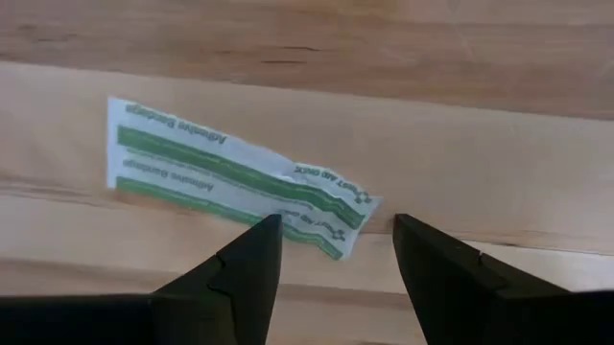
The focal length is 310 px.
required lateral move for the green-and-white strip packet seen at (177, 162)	left
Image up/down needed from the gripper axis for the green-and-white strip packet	up
